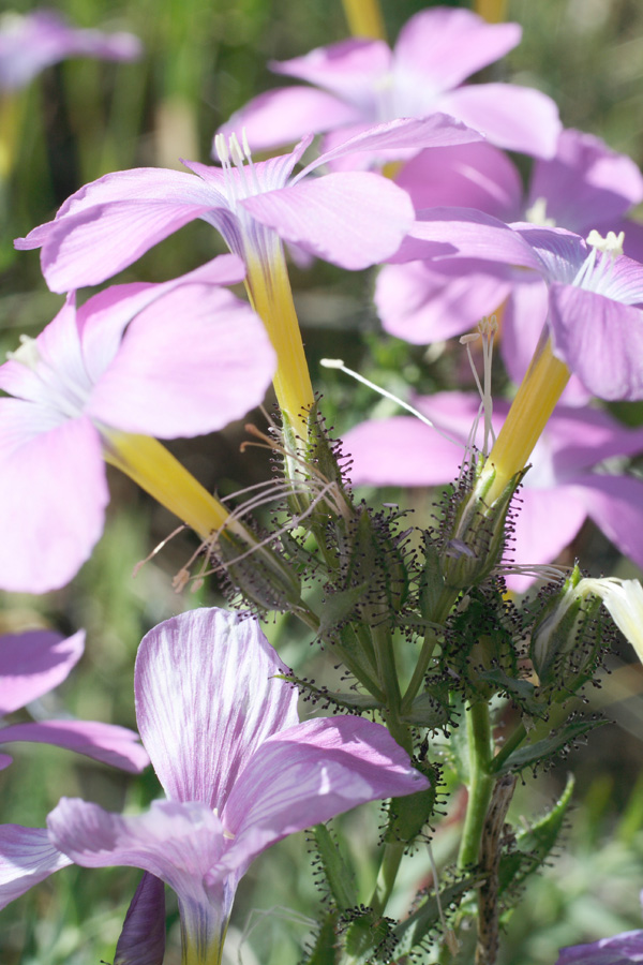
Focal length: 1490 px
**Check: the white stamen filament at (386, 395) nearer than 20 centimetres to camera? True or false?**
True.

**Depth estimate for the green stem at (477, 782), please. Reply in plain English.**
Looks like 11.1 centimetres.

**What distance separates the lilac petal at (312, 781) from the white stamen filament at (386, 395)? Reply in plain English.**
3.2 centimetres

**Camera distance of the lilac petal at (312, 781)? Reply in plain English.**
Estimated at 9.6 centimetres.

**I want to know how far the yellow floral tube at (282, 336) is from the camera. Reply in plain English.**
The depth is 11.0 centimetres.

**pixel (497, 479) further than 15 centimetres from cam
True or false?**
False.

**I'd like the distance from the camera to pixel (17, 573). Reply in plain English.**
Its depth is about 9.0 centimetres.

